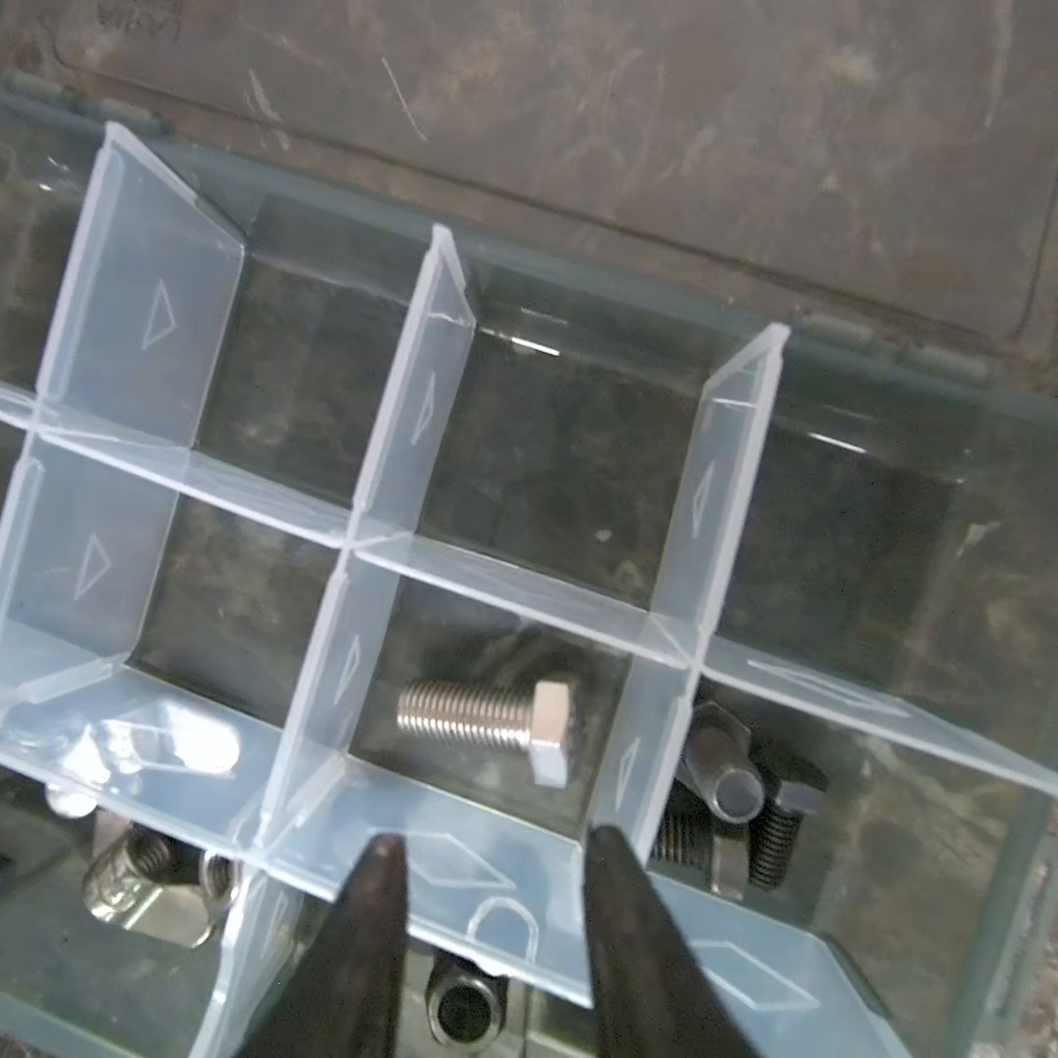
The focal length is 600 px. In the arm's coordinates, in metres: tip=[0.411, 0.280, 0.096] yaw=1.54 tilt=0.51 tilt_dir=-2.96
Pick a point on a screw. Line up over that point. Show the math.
Screw: pixel (470, 714)
Spot straight below the gripper: (518, 737)
Error right in the picture ≈ -0.013 m
Error up in the picture ≈ 0.005 m
Picture right, in the arm's axes = (cos(yaw), sin(yaw)) = (cos(1.54), sin(1.54)) = (0.031, 1.000)
Picture up, in the arm's axes = (-sin(yaw), cos(yaw)) = (-1.000, 0.031)
Move = error right * picture right + error up * picture up = -0.013 * (0.031, 1.000) + 0.005 * (-1.000, 0.031) = (-0.005, -0.013) m
Goal = tip + move = (0.411, 0.280) + (-0.005, -0.013) = (0.406, 0.267) m
Length of the move = sqrt((-0.005)^2 + (-0.013)^2) = 0.014 m
Lined up before moving (within 0.02 m)? 0.014 < 0.02, so yes
